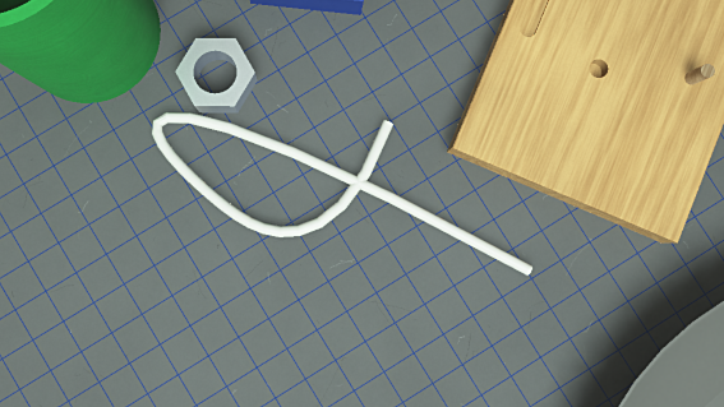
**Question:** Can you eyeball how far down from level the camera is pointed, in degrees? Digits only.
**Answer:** 85

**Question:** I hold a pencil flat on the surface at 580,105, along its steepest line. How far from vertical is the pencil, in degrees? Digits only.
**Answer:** 90

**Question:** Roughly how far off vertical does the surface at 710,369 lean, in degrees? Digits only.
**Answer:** 64

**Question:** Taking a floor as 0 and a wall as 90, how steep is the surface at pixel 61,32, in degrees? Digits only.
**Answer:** 90

